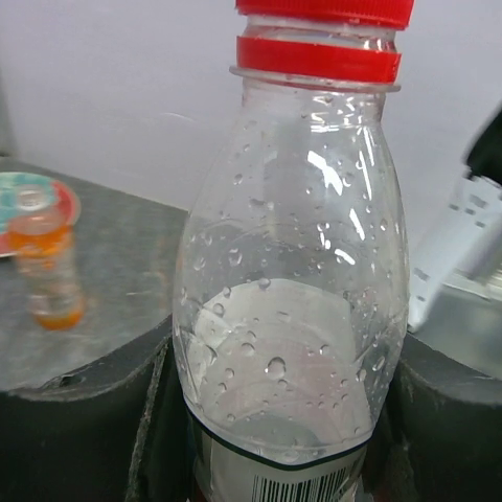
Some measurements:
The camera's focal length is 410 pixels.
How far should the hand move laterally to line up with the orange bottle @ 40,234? Left 10.4 inches.
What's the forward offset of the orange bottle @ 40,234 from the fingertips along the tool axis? Roughly 8.7 inches.
